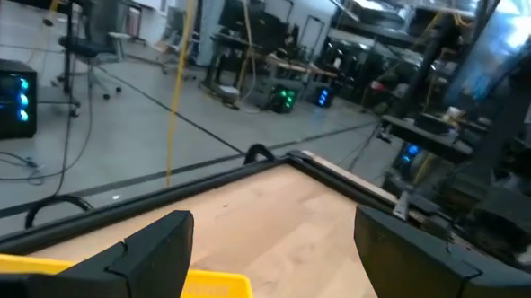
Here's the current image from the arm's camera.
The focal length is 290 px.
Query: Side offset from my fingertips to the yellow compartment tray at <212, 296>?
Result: 0.044 metres to the left
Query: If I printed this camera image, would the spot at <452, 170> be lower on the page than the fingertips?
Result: no
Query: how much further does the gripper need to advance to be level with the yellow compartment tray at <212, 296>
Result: 0.131 metres
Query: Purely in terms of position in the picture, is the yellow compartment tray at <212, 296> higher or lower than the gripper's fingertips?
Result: lower
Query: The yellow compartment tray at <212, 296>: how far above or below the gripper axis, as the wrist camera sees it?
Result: 0.168 metres down
